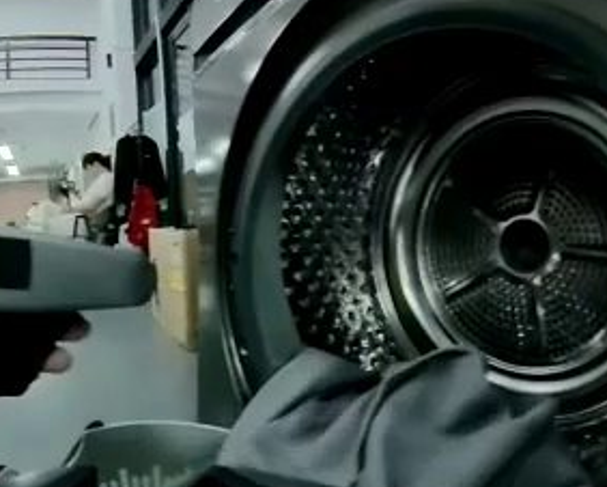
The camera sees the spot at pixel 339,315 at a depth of 0.66 meters.
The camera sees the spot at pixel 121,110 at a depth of 3.62 meters.
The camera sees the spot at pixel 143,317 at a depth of 1.56 meters.
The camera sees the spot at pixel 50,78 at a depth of 3.72 meters.
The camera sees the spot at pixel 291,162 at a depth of 0.39 meters.
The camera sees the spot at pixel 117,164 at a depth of 2.86 meters.
